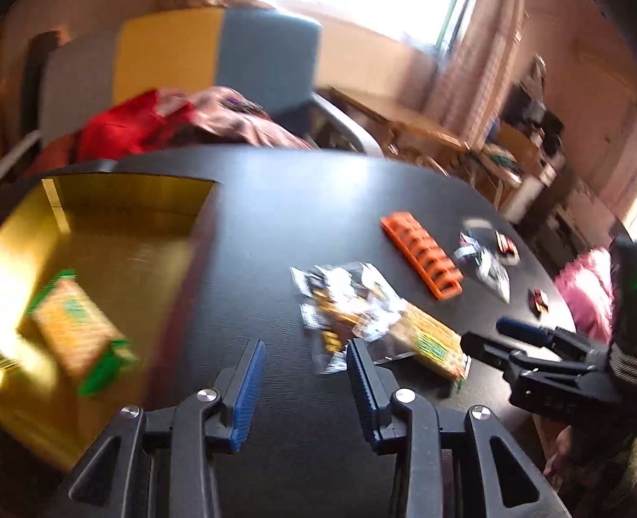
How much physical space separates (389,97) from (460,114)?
438 millimetres

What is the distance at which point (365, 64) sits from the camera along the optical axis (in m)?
1.093

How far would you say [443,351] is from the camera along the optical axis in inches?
8.34

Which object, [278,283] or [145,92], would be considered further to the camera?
[145,92]

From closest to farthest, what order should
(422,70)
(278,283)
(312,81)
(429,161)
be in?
(278,283)
(312,81)
(429,161)
(422,70)

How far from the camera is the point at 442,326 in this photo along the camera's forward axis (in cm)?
23.2

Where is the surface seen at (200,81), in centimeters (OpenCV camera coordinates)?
(-39.2, -62.2, 69.2)

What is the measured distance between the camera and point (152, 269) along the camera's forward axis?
8.44 inches

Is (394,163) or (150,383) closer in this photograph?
(150,383)

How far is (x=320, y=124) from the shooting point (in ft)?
4.126

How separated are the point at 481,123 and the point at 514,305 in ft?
4.541

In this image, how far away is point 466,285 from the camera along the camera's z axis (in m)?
0.323

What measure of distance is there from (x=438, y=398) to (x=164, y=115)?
744 millimetres

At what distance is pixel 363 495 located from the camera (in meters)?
0.130

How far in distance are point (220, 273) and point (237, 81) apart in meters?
0.835

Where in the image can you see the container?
(109,216)

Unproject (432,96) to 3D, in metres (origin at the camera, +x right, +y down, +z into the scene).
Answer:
(0.680, -0.967, 1.236)

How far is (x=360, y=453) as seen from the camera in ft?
0.508
